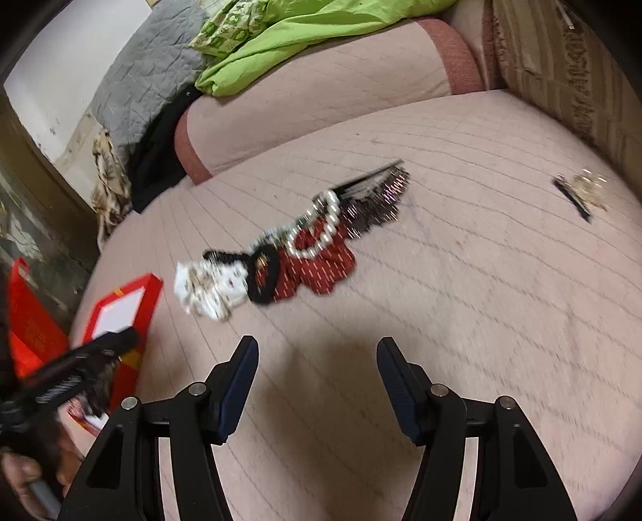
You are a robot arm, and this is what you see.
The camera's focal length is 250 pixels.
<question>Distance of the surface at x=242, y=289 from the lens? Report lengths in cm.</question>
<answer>24.1 cm</answer>
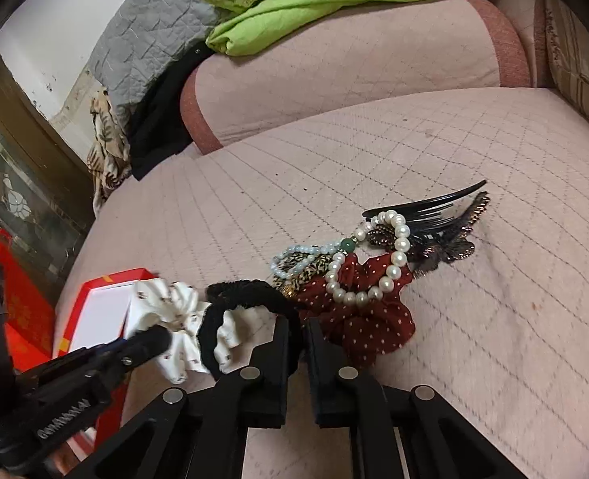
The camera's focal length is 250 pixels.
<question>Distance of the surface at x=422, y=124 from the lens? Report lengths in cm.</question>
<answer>27.1 cm</answer>
